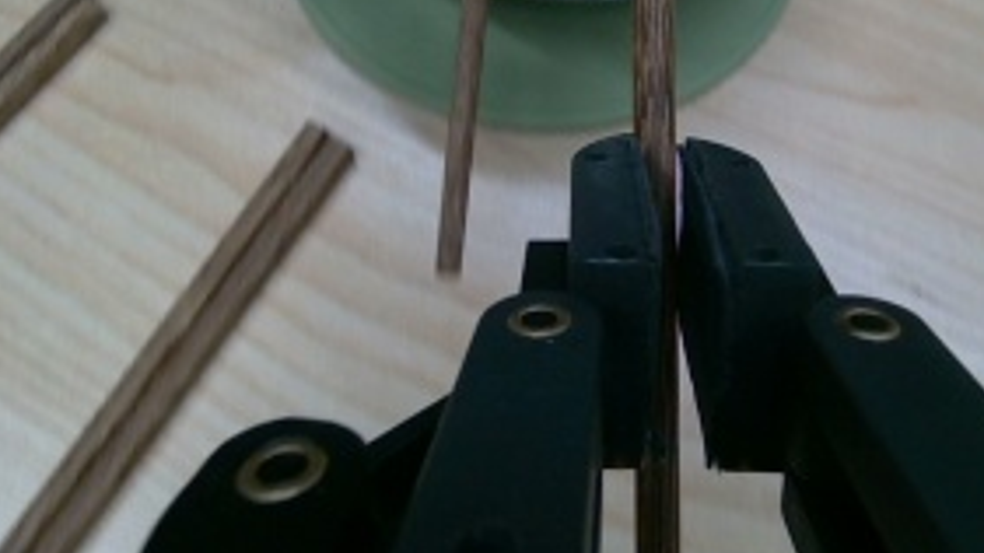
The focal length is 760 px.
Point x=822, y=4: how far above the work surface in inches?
Approximately 0.0 in.
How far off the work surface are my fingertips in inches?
Approximately 3.2 in.
